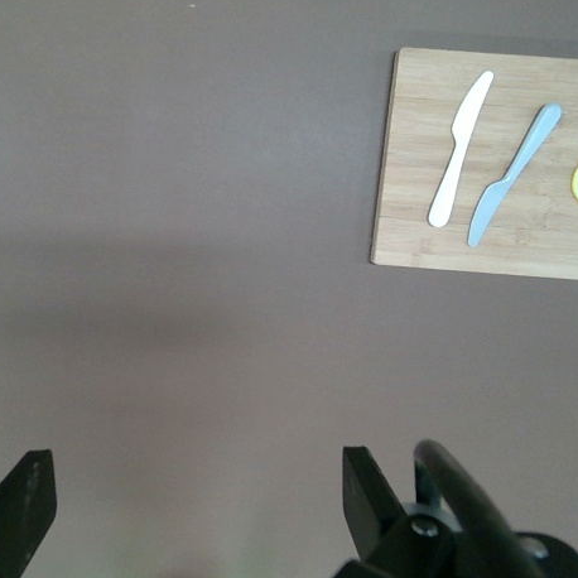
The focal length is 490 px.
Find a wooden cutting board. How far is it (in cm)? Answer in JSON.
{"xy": [543, 234], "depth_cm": 55.4}
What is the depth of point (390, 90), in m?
0.54
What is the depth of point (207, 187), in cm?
56.5
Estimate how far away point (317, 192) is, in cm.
56.3
